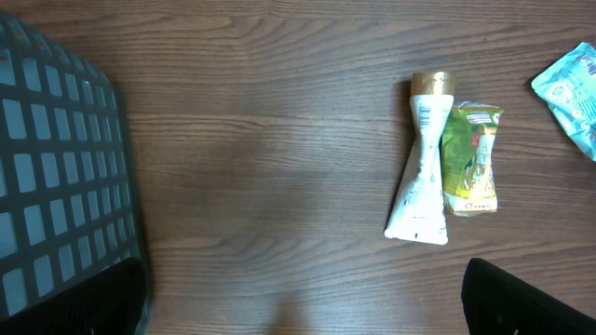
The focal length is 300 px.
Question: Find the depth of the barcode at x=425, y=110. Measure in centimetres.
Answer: Roughly 33.9 centimetres.

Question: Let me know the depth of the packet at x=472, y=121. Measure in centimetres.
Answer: Roughly 33.5 centimetres.

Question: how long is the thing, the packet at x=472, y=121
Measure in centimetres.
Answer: Roughly 13.4 centimetres.

